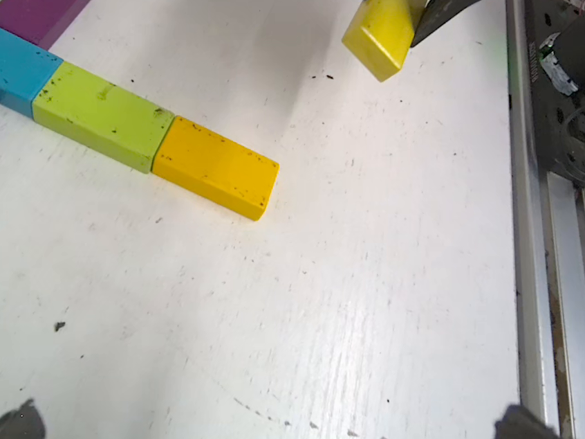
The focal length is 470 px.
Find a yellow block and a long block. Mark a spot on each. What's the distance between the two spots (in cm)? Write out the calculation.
Yellow block: pixel (202, 160), depth ≈ 23.1 cm
Long block: pixel (88, 109), depth ≈ 22.5 cm
Offset in the image plane ≈ 5.9 cm
Depth offset = 23.1 − 22.5 = 0.6 cm
Straight-line distance = √(offset in the image plane² + depth offset²) = √(5.9² + 0.6²) = 5.9 cm
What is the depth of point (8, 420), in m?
0.09
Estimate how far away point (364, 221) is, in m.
0.26
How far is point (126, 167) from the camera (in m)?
0.23
